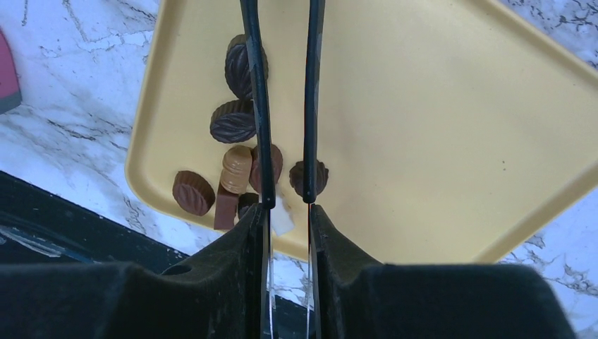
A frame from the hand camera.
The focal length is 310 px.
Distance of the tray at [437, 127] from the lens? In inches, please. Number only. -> 8.1
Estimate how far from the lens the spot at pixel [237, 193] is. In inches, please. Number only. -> 8.5
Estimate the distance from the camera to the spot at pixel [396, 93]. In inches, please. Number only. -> 7.5
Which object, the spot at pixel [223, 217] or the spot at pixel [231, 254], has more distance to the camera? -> spot at pixel [223, 217]
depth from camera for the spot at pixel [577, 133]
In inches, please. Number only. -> 8.1
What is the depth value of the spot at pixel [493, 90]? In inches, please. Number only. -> 7.5
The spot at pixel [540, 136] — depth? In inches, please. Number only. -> 8.2
